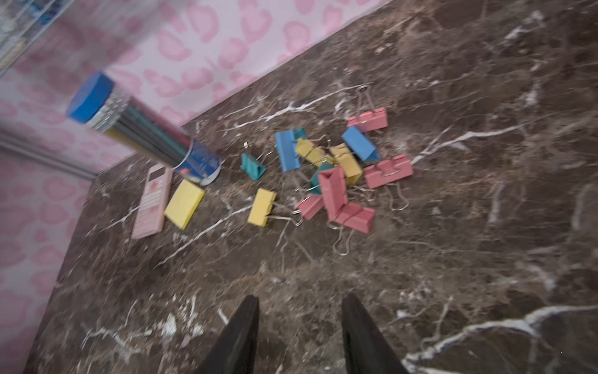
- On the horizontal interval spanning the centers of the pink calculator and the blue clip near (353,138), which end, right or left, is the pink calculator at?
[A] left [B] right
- A
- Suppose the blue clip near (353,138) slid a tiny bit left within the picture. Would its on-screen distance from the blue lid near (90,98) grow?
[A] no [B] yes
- A
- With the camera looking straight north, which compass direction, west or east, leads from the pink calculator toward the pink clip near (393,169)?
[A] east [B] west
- A
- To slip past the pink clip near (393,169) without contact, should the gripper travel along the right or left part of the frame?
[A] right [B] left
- B
